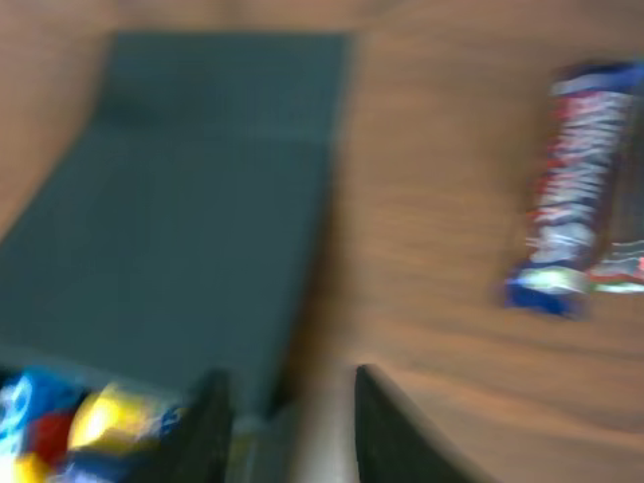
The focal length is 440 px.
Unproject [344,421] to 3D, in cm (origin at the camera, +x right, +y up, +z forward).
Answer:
(1.3, -10.9, 26.4)

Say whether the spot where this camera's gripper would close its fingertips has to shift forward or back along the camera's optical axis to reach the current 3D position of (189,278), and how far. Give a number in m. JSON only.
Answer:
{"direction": "forward", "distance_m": 0.148}

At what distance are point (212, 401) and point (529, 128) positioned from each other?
0.848ft

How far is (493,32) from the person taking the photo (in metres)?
0.281

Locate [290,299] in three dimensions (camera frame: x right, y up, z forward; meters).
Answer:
(-0.017, -0.031, 0.235)

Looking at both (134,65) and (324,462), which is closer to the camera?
(324,462)

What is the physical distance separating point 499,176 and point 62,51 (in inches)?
13.72

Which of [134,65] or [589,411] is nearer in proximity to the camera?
[589,411]

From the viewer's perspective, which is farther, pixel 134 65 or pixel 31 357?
pixel 134 65

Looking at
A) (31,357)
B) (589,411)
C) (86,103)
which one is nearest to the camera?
(31,357)

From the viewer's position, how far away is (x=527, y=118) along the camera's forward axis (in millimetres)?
270

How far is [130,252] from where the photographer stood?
0.255 metres

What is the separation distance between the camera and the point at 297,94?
0.298 metres

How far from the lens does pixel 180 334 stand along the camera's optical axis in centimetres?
22.4

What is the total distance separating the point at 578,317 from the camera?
0.251 metres

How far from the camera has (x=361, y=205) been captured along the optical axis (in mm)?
280

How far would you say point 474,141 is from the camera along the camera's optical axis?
0.274 m

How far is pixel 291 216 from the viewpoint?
0.870 feet

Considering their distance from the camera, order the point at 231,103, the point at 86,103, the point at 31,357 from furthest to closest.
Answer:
the point at 86,103 > the point at 231,103 > the point at 31,357

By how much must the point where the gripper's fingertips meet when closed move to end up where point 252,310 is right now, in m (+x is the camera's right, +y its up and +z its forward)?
(-0.029, -0.003, 0.137)

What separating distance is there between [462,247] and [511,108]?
0.297 feet

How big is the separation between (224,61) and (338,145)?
0.109m

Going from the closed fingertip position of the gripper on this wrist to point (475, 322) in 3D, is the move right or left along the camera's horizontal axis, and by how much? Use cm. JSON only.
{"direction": "right", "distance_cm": 9.6}

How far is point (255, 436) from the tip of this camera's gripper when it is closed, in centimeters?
12.3

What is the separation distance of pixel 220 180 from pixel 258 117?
5.4 cm

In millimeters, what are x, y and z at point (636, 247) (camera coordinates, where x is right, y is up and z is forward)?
(159, -3, 233)

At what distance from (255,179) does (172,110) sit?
9.2 centimetres
